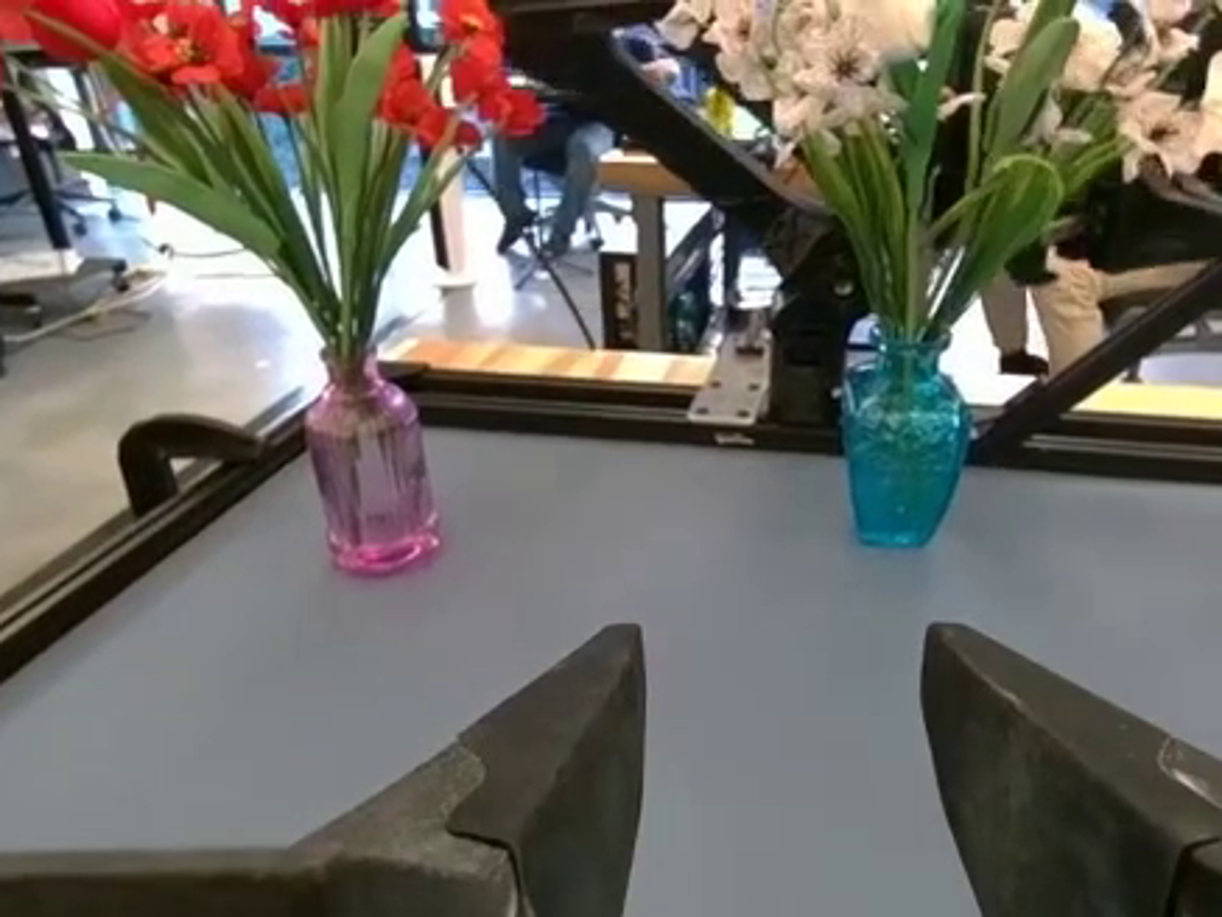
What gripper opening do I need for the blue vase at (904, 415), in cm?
Close to 6.7 cm.
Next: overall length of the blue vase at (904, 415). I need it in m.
close to 0.120 m
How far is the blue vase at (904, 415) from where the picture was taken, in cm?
About 49.7 cm.
